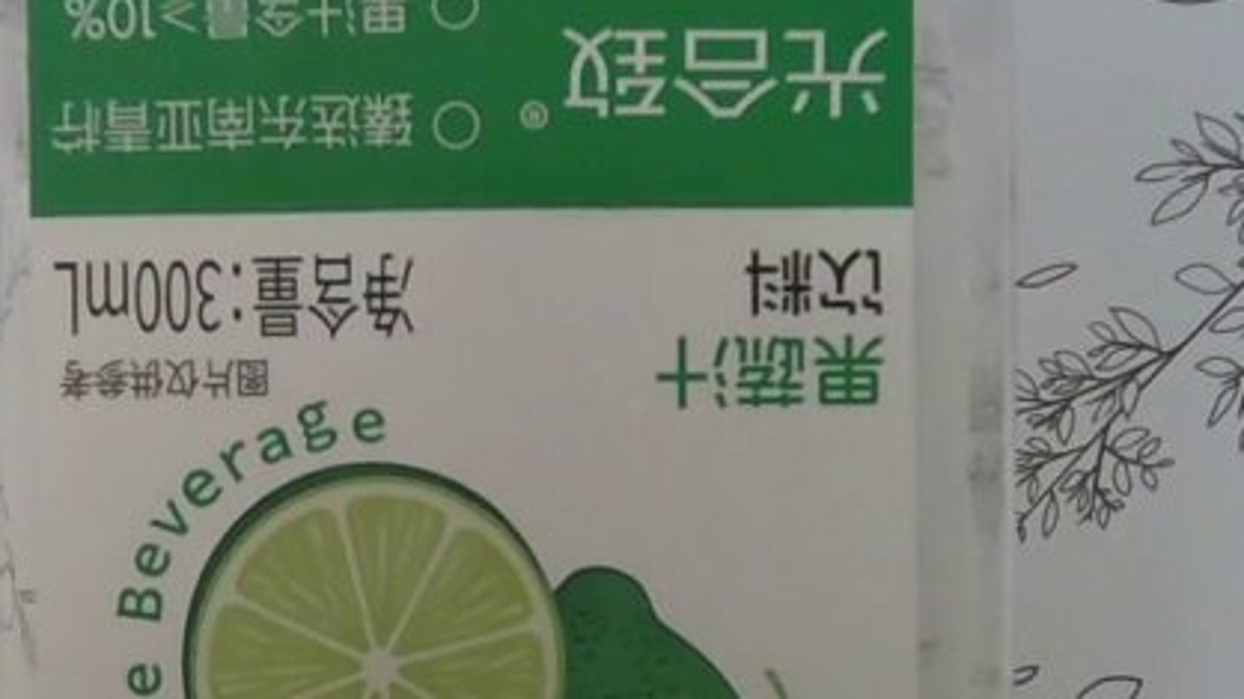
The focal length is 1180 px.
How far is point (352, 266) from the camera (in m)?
0.070
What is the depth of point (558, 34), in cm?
6.9
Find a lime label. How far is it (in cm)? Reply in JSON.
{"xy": [486, 554], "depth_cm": 7.1}
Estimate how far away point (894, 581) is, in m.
0.071
